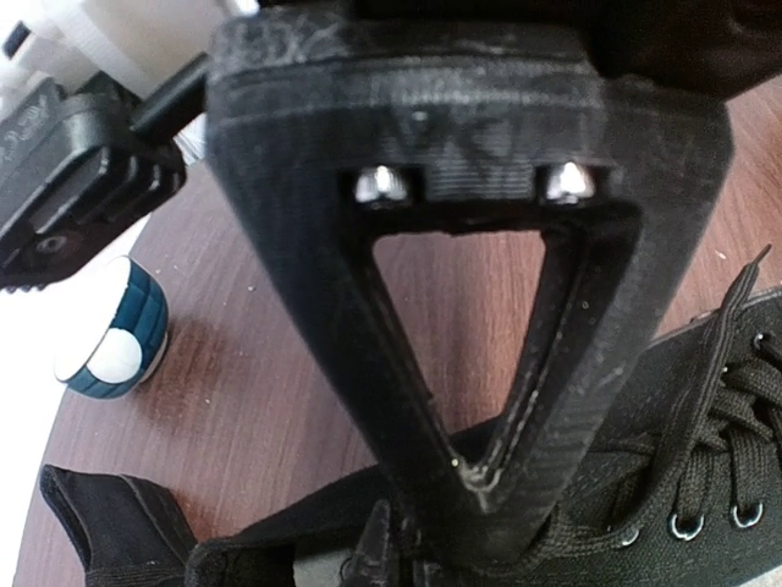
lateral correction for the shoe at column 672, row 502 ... Right
